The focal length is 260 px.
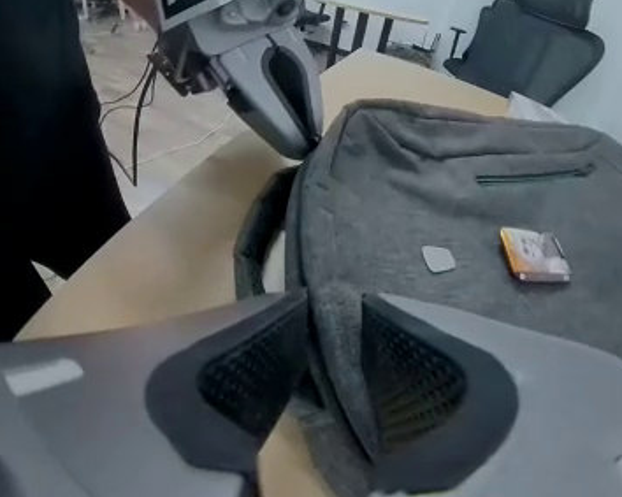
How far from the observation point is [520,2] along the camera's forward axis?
0.504 m

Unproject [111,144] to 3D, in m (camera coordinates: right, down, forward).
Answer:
(-1.145, -0.500, 1.244)

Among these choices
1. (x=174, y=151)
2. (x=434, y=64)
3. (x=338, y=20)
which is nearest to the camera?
(x=174, y=151)

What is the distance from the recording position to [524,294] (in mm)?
142

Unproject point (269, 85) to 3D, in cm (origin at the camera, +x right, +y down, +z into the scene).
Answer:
(-3.2, -11.5, 16.5)

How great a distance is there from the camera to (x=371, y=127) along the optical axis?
186mm

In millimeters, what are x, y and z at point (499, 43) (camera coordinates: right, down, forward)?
(726, -729, 646)

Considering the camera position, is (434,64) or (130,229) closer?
(130,229)

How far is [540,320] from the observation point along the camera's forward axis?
13.7cm

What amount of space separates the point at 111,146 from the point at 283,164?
1.545m

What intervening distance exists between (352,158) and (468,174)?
0.317 feet

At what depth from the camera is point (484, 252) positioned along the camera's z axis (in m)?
0.151

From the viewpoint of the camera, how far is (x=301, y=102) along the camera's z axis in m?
0.198

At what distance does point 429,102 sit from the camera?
37.4cm

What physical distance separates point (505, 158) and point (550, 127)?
97 millimetres

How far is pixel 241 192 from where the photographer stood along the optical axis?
22.0 cm

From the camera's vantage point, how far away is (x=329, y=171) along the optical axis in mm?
160

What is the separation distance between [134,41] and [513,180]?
3450 mm

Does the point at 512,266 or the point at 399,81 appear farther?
the point at 399,81

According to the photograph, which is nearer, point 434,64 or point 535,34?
point 535,34

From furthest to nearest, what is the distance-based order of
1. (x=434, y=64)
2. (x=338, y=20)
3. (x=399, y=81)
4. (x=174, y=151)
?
(x=434, y=64) → (x=338, y=20) → (x=174, y=151) → (x=399, y=81)

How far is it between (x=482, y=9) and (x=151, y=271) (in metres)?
2.886

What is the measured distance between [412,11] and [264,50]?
2.722m
